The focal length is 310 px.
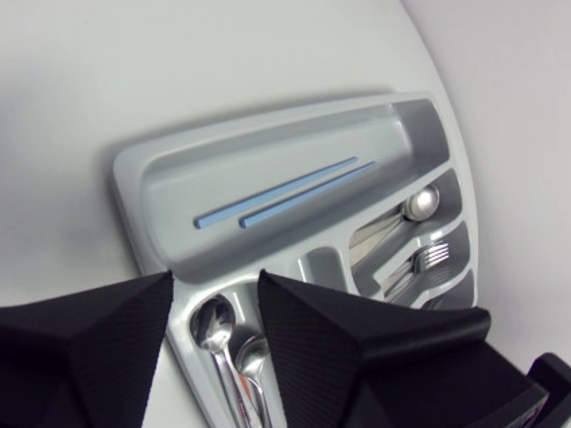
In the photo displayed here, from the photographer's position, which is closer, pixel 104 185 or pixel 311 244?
pixel 104 185

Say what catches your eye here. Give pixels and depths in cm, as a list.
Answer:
- blue sticks (272,210): 22.7 cm
- spoons (255,358): 19.7 cm
- organizer (138,174): 14.4 cm

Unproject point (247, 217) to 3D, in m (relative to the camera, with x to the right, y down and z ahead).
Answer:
(-0.027, 0.002, 0.213)

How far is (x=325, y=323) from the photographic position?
0.242ft

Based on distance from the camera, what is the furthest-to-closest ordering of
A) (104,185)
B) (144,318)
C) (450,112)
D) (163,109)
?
(450,112)
(163,109)
(104,185)
(144,318)

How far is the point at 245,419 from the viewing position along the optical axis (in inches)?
7.62

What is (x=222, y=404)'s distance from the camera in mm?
168

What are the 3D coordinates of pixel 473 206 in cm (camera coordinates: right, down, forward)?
(38.0, -0.9, 52.9)

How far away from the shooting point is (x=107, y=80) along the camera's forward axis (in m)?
0.164

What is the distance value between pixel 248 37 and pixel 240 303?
0.731ft

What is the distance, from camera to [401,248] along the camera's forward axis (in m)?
0.297

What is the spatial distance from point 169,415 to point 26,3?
323mm

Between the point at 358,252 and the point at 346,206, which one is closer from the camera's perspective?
the point at 346,206

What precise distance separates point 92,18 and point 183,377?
268mm

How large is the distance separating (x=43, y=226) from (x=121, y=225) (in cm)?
4.9

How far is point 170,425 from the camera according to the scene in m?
0.165

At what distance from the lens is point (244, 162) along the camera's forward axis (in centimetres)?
22.0

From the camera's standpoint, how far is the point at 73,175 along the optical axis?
0.148 metres
